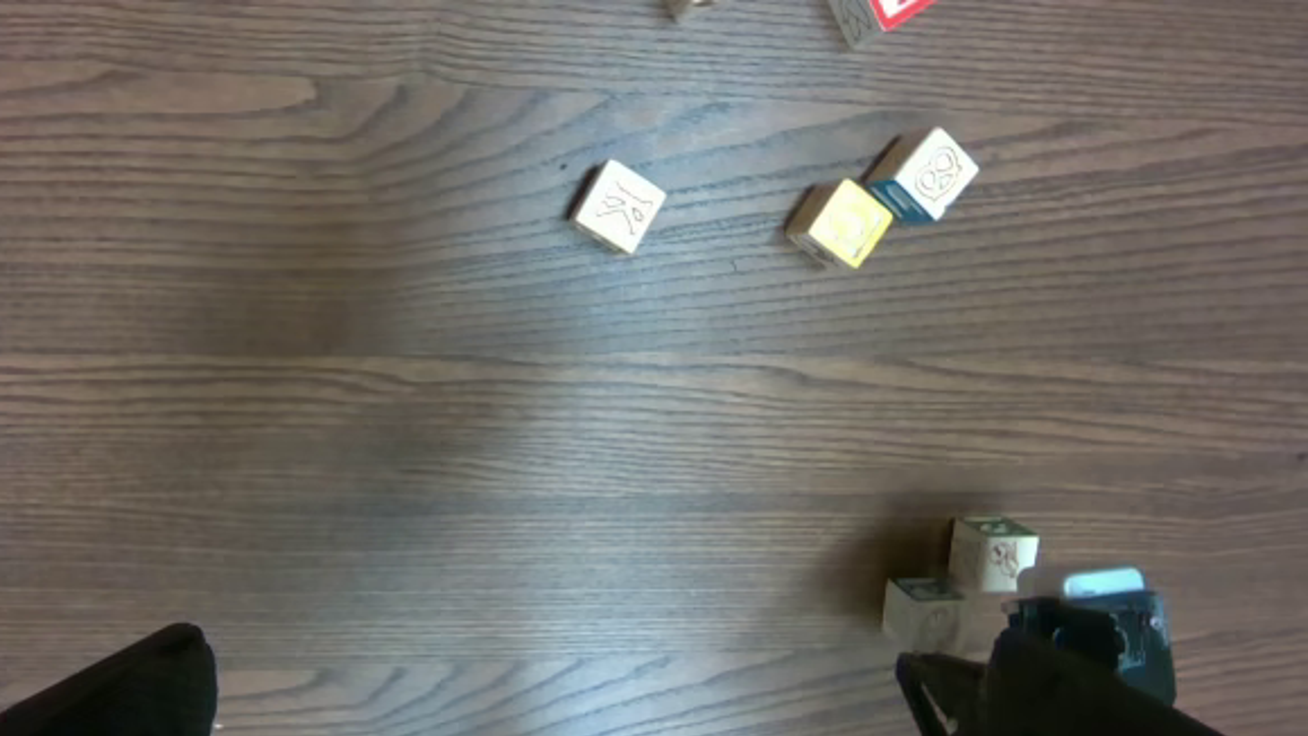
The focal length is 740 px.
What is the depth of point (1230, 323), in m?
0.40
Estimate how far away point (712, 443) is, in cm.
37.4
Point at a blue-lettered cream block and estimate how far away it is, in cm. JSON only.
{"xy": [925, 172], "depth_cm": 32.6}
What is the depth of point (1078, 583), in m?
0.28
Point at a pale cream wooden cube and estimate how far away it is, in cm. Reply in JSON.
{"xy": [617, 211], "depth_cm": 31.5}
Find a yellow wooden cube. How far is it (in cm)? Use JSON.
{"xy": [839, 224], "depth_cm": 32.7}
